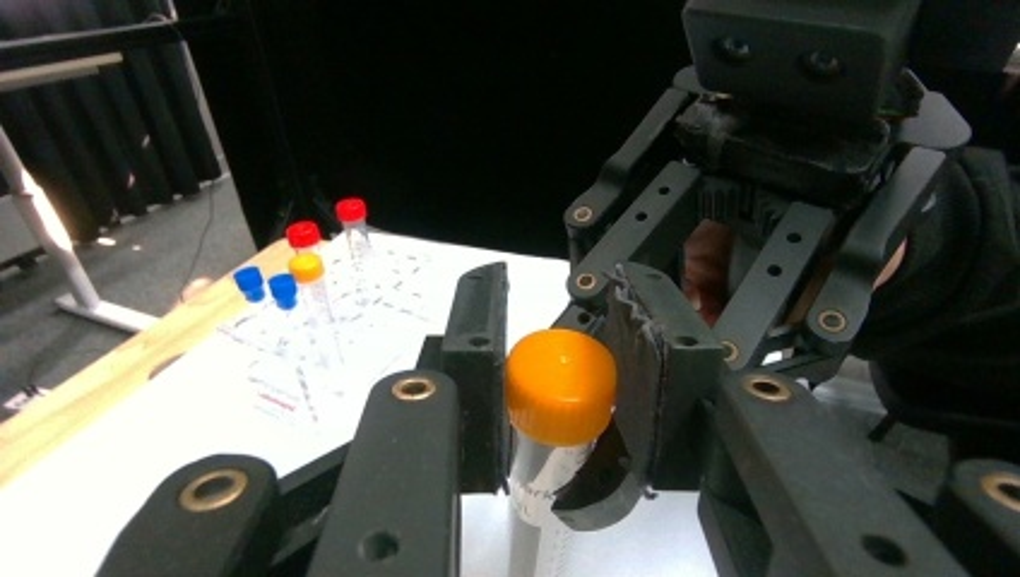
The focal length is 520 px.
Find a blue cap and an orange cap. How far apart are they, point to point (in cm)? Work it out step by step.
Blue cap: at (246, 275), depth ~ 33.2 cm
Orange cap: at (561, 366), depth ~ 8.7 cm
Difference in the image plane ~ 17.8 cm
Depth difference = 33.2 - 8.7 = 24.5 cm
Straight-line distance = sqrt(difference in the image plane**2 + depth difference**2) = sqrt(17.8**2 + 24.5**2) = 30.3 cm
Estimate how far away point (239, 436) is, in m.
0.37
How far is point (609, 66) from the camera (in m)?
0.84
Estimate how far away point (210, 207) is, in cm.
223.6
